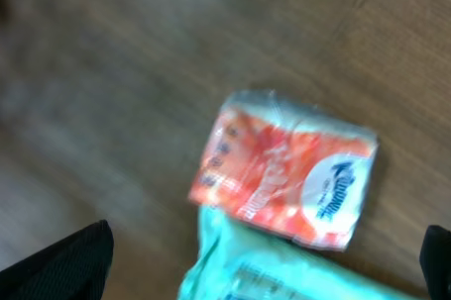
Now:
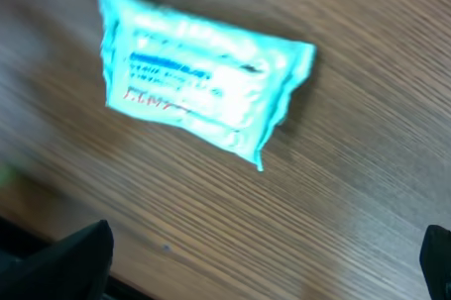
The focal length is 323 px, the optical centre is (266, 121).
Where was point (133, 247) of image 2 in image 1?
out of view
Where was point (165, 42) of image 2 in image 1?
[274, 288]
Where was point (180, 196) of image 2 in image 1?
out of view
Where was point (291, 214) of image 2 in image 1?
out of view
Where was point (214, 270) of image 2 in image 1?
out of view
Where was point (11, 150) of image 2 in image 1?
out of view
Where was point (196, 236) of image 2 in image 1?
out of view
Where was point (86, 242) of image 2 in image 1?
on the gripper
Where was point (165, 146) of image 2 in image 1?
out of view
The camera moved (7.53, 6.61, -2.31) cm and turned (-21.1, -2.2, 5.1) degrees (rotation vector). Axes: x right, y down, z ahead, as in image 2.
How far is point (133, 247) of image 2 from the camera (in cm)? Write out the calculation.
Same point in image 1: out of view, so can't triangulate
Depth ≈ 32.9 cm
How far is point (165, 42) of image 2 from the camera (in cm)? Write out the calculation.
Same point in image 1: (274, 288)
Lens distortion: small
With the camera's turn undone = (274, 288) rotated by (21.1, 2.2, -5.1) degrees = (293, 155)
Parallax in x = 293 − 165 = 128 px
Pixels from centre = 293 − 266 = 27 px
Depth = (focal length × move right − pixels from centre × move ahead) / parallax = (323 × 7.53 − 27 × (-2.31)) / 128 = (2432.19 − (-62.37)) / 128 = 2494.56 / 128 = 19.5 cm
